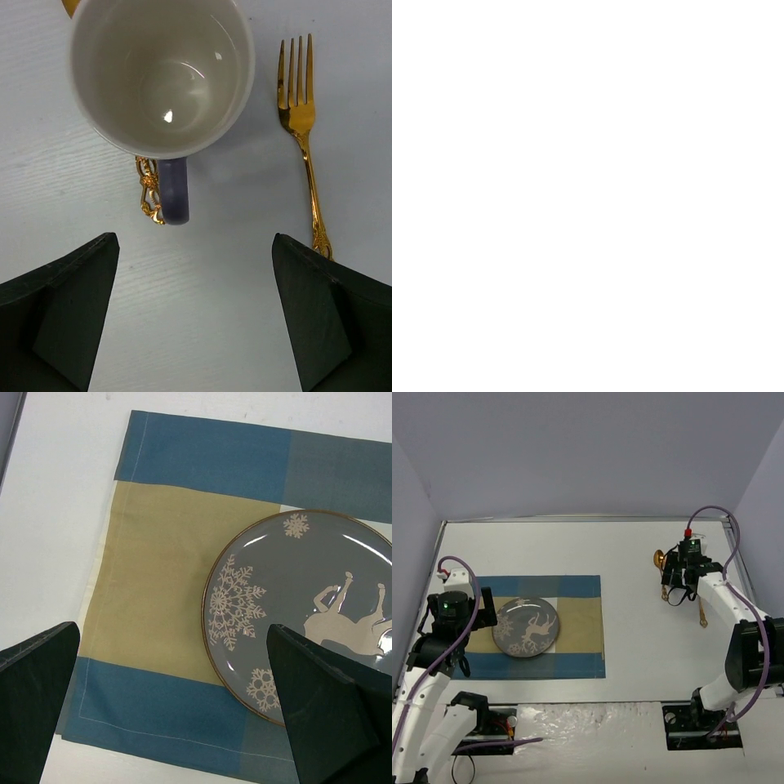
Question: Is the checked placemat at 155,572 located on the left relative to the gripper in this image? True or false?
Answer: True.

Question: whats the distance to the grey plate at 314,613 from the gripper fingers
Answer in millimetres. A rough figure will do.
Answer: 216

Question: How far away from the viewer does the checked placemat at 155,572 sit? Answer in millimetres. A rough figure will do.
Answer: 335

